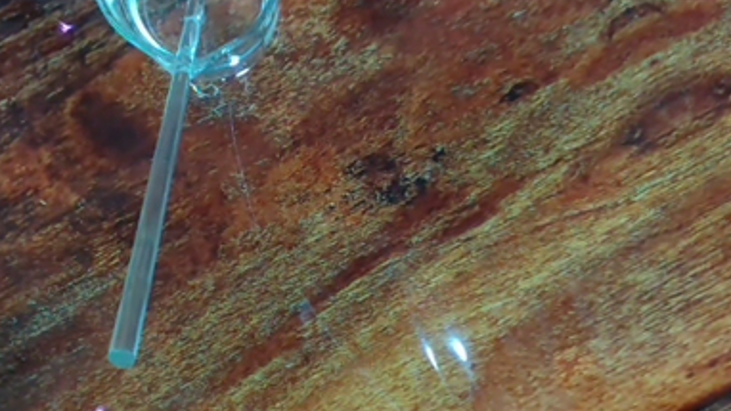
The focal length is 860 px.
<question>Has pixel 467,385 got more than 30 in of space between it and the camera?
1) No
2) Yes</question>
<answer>1) No</answer>
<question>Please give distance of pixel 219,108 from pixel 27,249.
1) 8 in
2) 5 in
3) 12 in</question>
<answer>2) 5 in</answer>
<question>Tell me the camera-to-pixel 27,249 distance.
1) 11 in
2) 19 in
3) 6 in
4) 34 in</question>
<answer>2) 19 in</answer>
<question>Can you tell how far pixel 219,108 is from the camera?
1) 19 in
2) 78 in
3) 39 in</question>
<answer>1) 19 in</answer>
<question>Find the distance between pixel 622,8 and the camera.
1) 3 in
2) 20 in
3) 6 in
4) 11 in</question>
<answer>2) 20 in</answer>
